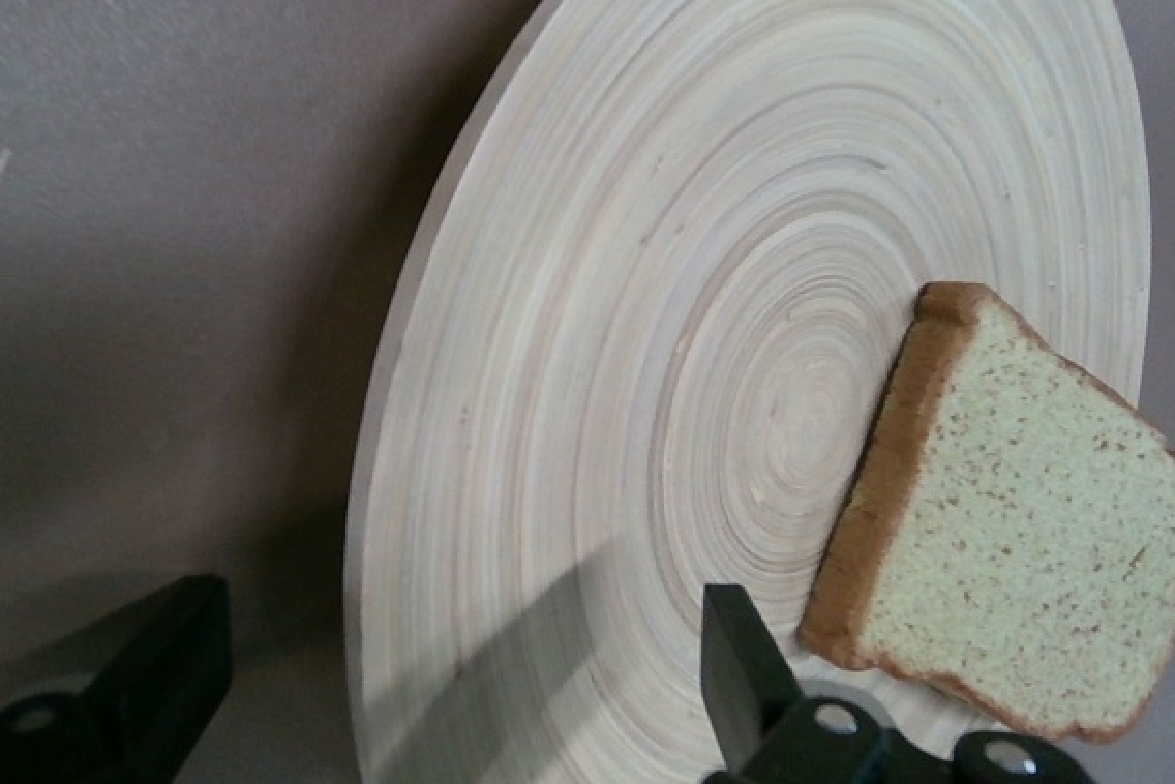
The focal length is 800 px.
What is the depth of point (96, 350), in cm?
12.6
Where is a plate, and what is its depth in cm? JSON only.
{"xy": [828, 81], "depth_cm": 19.5}
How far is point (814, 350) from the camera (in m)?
0.219
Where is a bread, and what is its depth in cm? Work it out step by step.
Position in the image: (998, 567)
Edges: (963, 698), (1084, 370)
Size in pixels = sqrt((1084 - 963)**2 + (698 - 370)**2) = 350 px
Actual size ~ 10.6 cm
Depth = focal length * actual size / size in pixels = 800 * 10.6 / 350 = 24.2 cm
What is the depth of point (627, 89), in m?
0.145
